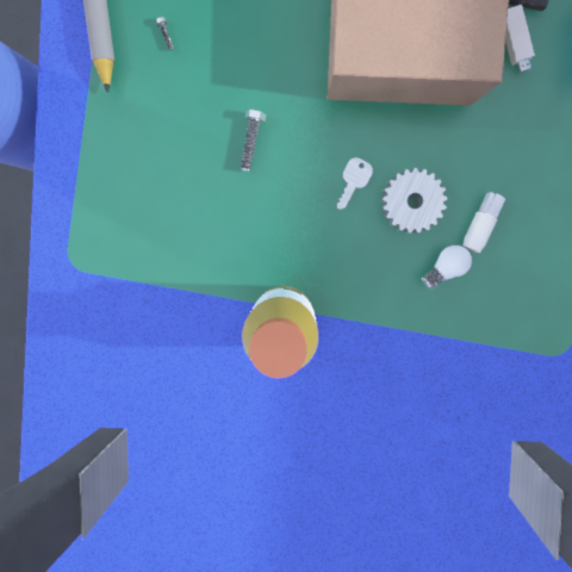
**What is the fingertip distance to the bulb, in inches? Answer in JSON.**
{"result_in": 9.1}

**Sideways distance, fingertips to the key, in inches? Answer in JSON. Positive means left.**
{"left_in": -1.0}

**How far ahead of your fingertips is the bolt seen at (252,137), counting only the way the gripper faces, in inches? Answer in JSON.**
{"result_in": 8.3}

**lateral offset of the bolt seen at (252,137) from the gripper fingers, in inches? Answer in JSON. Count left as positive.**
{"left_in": 1.8}

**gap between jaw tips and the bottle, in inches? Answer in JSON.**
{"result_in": 4.6}

